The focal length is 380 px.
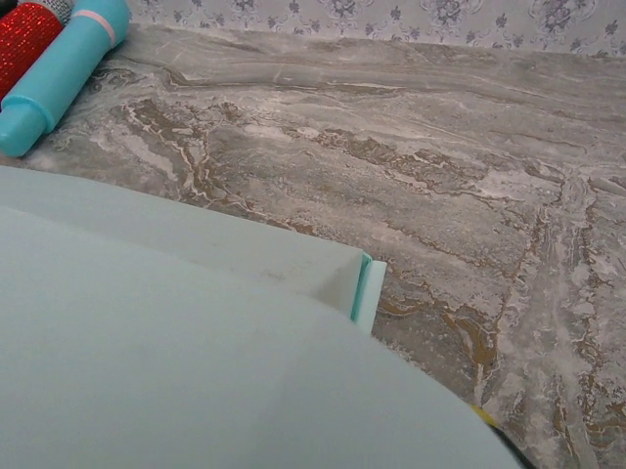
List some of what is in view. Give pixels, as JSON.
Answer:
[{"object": "paper box", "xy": [197, 371]}]

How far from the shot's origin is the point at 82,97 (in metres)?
0.316

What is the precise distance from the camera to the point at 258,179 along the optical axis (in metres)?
0.249

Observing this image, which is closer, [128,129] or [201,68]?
[128,129]

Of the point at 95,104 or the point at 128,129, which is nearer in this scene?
the point at 128,129

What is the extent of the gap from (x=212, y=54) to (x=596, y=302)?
1.227ft

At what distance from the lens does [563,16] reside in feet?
1.328

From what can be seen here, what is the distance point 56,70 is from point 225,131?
13.5cm

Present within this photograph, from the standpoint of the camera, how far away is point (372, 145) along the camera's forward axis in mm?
277

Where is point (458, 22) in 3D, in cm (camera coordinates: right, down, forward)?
(16.1, -23.7, 42.3)

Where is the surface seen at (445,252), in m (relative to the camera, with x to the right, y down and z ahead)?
(0.072, 0.010, 0.209)

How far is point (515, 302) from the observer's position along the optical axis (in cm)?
18.8

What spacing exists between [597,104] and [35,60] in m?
0.478

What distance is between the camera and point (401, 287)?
0.633ft

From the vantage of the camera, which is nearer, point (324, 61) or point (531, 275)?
point (531, 275)

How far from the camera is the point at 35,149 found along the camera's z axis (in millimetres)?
266

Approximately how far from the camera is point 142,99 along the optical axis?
316 mm

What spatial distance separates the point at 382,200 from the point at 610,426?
150mm
